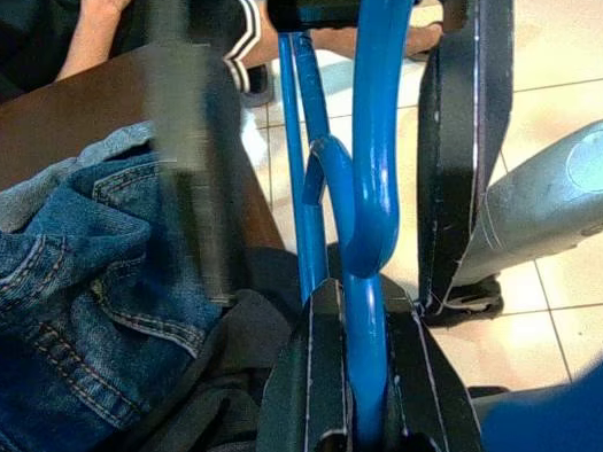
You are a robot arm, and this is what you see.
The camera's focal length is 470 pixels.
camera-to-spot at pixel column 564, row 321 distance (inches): 39.8
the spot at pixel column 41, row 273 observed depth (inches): 8.3
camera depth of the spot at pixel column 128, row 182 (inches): 11.3
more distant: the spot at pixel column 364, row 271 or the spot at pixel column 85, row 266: spot at pixel column 85, row 266
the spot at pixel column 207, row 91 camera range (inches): 3.7
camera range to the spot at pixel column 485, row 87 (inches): 3.2
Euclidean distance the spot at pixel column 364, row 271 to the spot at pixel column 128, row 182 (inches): 9.6
